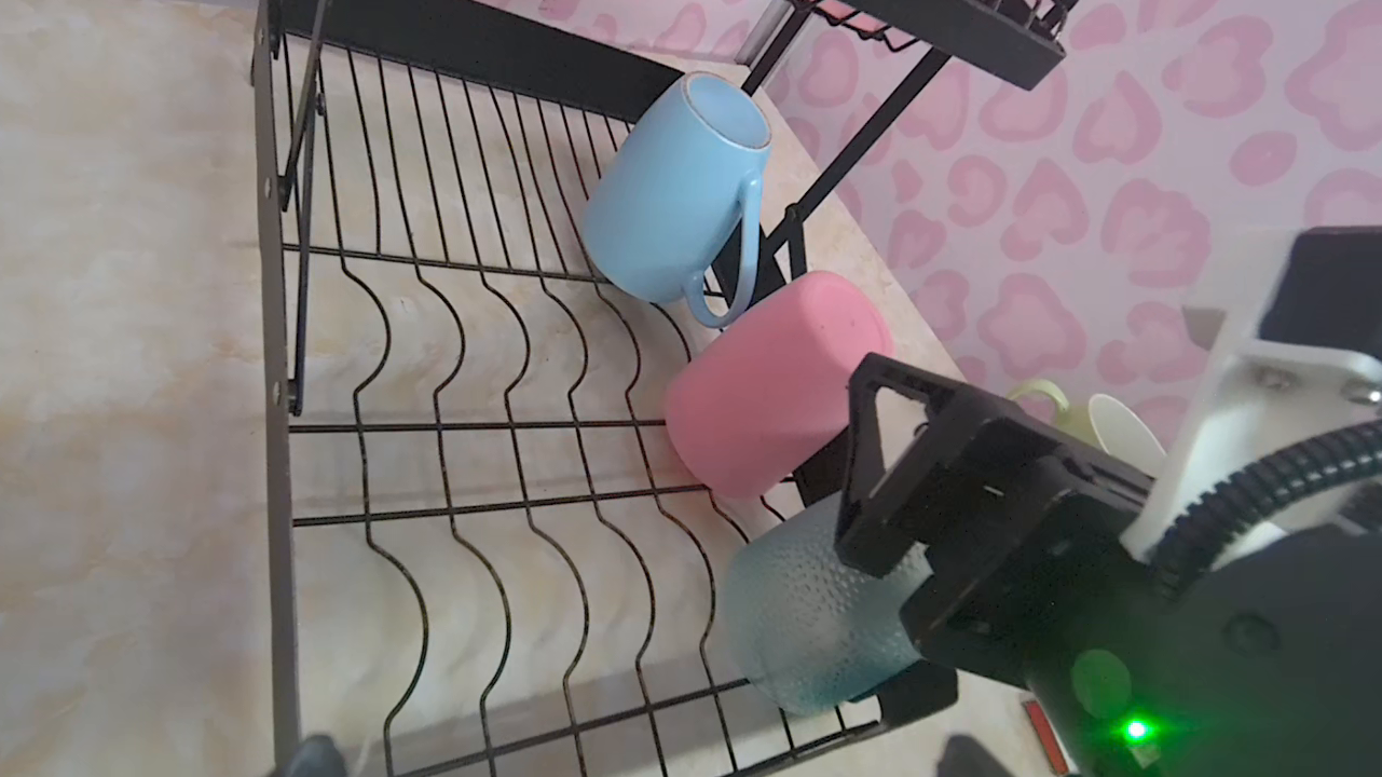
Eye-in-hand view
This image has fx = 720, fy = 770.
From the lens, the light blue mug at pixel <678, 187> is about 38.5 centimeters away.
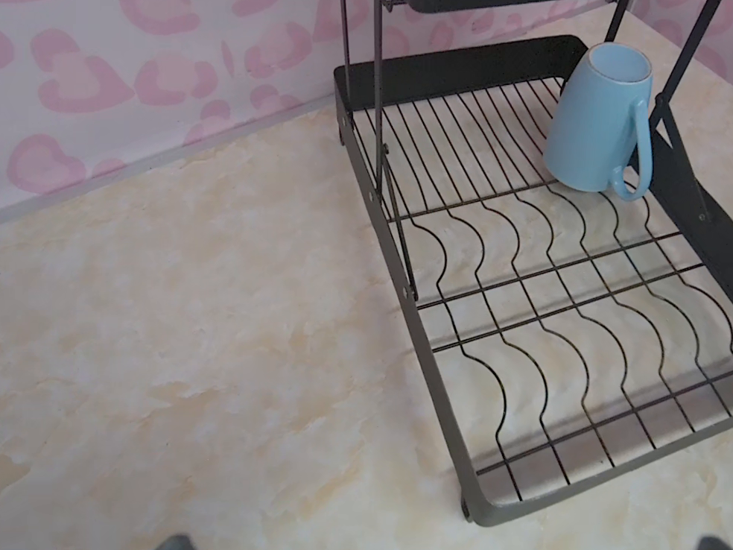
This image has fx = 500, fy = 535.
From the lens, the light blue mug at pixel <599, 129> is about 44.1 centimeters away.
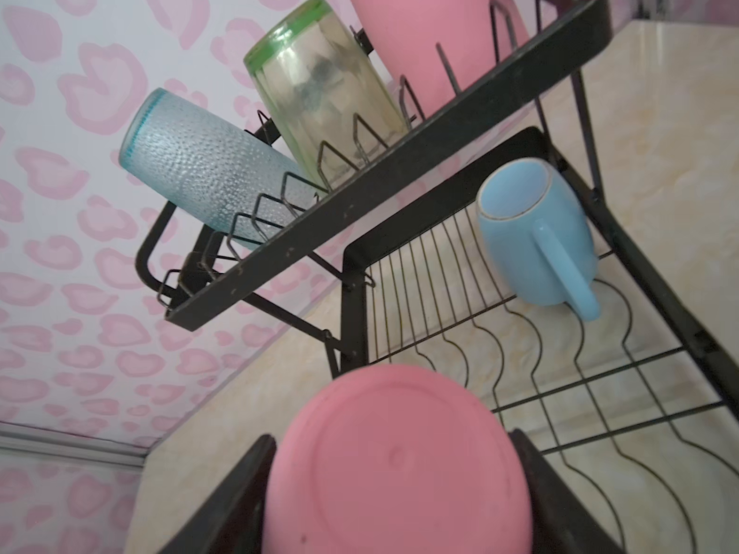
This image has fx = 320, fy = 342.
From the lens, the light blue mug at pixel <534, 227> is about 22.9 centimeters away.
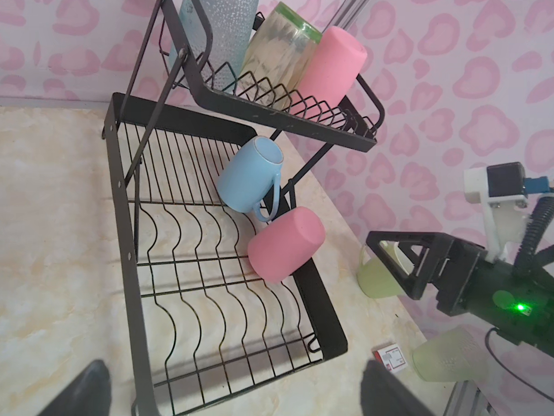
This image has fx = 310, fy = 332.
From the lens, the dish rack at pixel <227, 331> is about 40.0 centimeters away.
